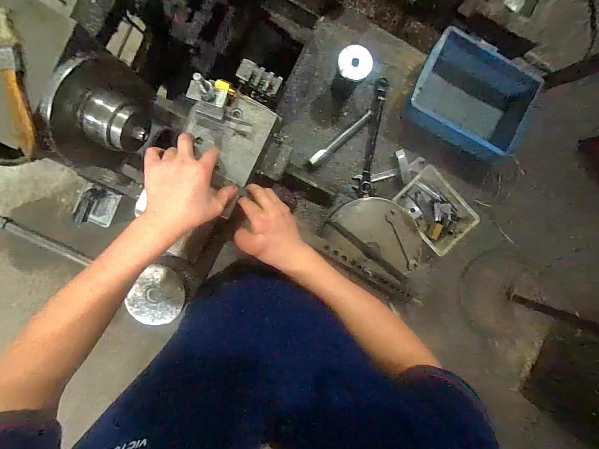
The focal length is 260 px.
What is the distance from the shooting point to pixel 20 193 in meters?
1.257

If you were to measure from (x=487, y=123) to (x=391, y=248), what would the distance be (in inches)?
15.94

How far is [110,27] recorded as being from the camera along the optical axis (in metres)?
0.455

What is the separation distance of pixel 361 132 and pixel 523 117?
0.332 m

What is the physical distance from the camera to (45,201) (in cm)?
124.2

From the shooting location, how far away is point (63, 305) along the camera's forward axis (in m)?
0.262

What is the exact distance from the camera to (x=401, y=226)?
0.475 m

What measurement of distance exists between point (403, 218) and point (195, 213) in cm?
35.1

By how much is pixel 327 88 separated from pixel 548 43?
47.1 centimetres

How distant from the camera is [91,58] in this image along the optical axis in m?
0.309

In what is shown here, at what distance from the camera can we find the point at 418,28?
67.2 centimetres

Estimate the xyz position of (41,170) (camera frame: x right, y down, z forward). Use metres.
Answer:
(-1.208, -0.254, 1.223)

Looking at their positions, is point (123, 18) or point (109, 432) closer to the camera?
point (109, 432)

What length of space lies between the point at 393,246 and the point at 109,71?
1.616 ft

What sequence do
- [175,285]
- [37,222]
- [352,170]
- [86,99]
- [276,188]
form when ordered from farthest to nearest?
1. [37,222]
2. [352,170]
3. [276,188]
4. [175,285]
5. [86,99]

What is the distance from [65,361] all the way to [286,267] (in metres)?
0.245

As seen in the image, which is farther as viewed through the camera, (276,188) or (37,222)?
(37,222)

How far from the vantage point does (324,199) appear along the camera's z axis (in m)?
0.501

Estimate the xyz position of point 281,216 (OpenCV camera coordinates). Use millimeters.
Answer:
(-24, -10, 347)

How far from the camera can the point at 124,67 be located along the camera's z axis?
0.342 m

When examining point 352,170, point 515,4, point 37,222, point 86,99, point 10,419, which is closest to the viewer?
point 10,419

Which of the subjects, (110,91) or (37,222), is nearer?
(110,91)

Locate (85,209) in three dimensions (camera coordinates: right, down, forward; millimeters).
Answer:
(-497, -34, 606)
